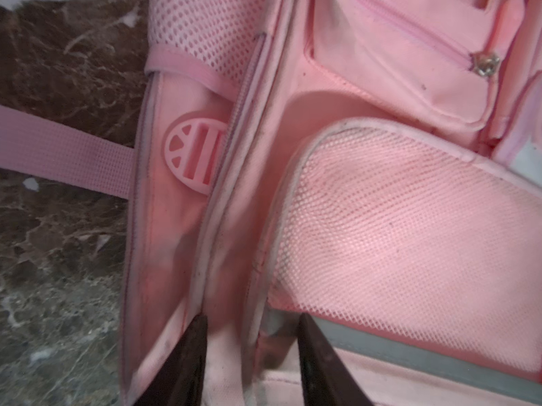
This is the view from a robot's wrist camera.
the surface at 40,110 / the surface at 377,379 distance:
20 centimeters
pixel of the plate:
no plate in view
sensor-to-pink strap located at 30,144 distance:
10 centimeters
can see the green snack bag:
no
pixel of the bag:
389,229
